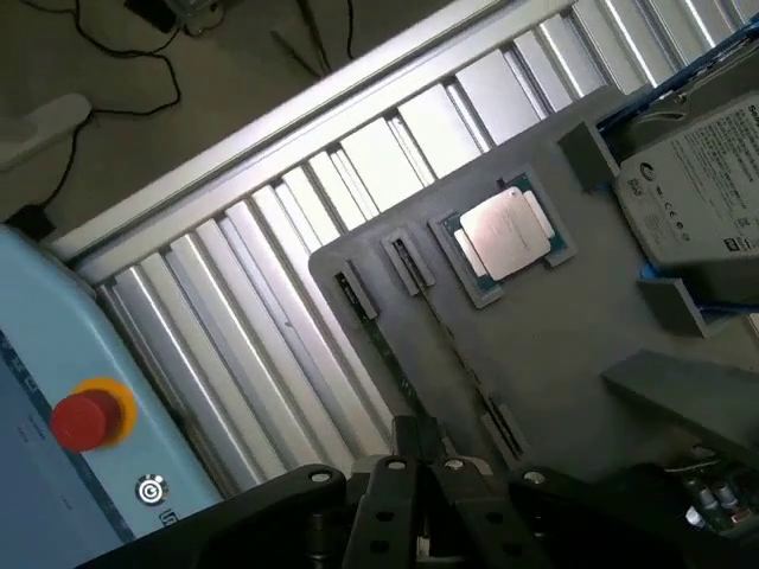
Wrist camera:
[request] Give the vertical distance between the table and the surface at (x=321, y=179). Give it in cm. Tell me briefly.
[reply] Its height is 0.0 cm.
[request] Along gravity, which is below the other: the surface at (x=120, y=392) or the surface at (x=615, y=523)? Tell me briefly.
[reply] It's the surface at (x=120, y=392).
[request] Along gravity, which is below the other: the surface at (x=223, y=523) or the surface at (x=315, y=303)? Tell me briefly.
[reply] It's the surface at (x=315, y=303).
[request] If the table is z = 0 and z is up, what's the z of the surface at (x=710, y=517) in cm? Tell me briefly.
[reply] It's 7.8 cm up.
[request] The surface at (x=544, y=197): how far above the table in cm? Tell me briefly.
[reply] It's 1.9 cm up.
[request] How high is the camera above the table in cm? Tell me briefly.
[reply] The camera is at 28.0 cm.
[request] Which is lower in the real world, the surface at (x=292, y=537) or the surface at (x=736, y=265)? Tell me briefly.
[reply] The surface at (x=736, y=265) is lower.
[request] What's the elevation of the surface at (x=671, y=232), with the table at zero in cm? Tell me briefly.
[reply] Its height is 4.6 cm.
